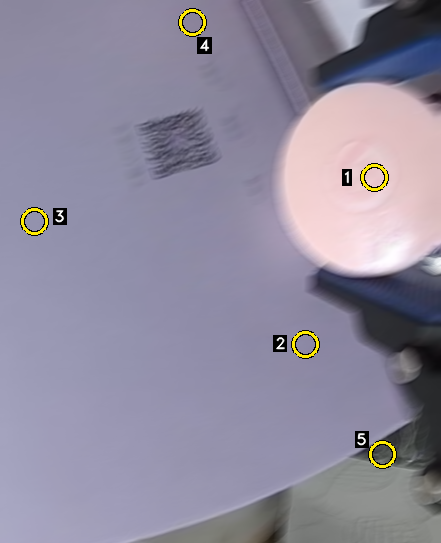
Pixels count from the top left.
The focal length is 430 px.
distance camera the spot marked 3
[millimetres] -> In this image, the depth of the spot marked 3 is roughly 114 millimeters.
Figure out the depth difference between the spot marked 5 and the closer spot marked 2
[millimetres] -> The spot marked 5 is more remote from the camera than the spot marked 2 by 81 millimeters.
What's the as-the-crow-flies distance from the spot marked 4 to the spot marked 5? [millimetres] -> The spot marked 4 and the spot marked 5 sit about 223 millimeters from each other.
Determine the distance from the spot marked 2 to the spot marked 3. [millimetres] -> The distance of the spot marked 2 from the spot marked 3 is about 86 millimeters.
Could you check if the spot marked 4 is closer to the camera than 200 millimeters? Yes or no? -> Yes.
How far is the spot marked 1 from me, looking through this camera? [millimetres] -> The distance from the camera to the spot marked 1 comes out to 95 millimeters.
